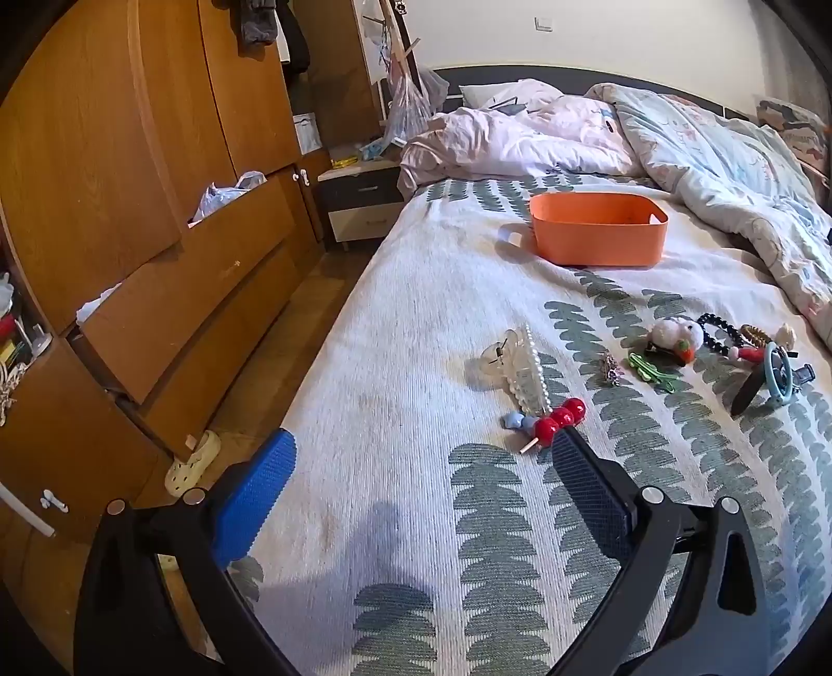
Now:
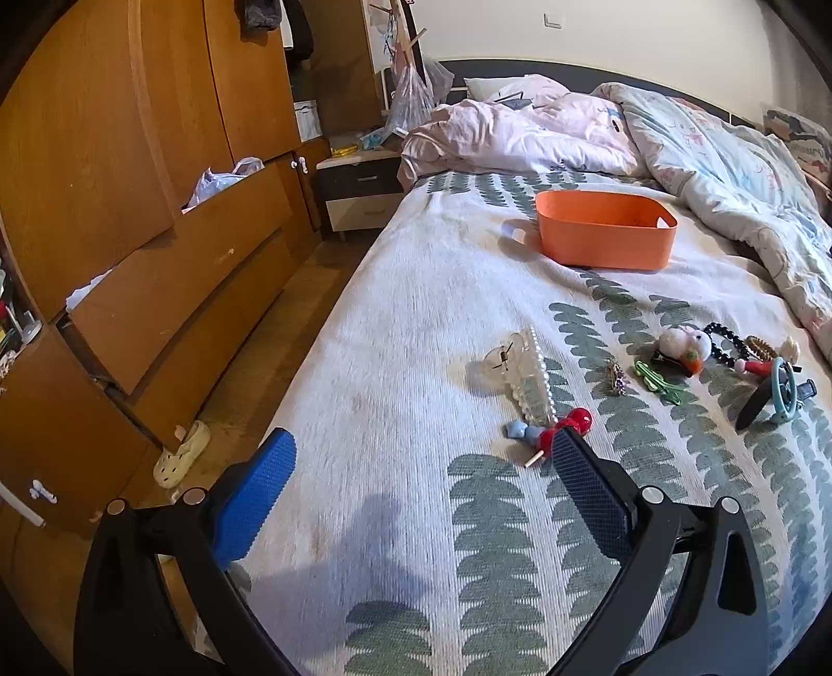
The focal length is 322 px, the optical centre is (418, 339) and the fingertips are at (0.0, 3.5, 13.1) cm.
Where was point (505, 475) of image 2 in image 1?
[503, 463]
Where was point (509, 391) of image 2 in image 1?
[507, 385]
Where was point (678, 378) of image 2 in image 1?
[671, 367]
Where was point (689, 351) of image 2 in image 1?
[680, 341]
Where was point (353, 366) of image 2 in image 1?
[358, 367]
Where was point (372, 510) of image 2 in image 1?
[377, 498]
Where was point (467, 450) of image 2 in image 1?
[467, 440]
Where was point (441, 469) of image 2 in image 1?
[443, 458]
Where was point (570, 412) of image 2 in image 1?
[565, 402]
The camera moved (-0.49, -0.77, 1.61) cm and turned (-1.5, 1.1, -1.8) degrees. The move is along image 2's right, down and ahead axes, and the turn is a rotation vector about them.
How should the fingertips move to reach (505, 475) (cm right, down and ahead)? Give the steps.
Same point in image 1: (503, 463)
Lens distortion: too large to triangulate
Estimated depth: about 19.0 cm
Right of the camera: about 5.6 cm
Down from the camera: about 8.8 cm
From the fingertips = (right, down, depth) - fingertips = (5.6, 8.8, 19.0) - (0.0, 3.5, 13.1) = (5.6, 5.3, 5.9) cm
Between the fingers? no
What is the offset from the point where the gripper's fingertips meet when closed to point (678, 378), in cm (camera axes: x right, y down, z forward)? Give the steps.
Same point in image 1: (671, 367)
Lens distortion: too large to triangulate
Estimated depth: about 22.2 cm
Right of the camera: about 23.8 cm
Down from the camera: about 3.6 cm
From the fingertips = (right, down, depth) - fingertips = (23.8, 3.6, 22.2) - (0.0, 3.5, 13.1) = (23.8, 0.1, 9.1) cm
Between the fingers? no
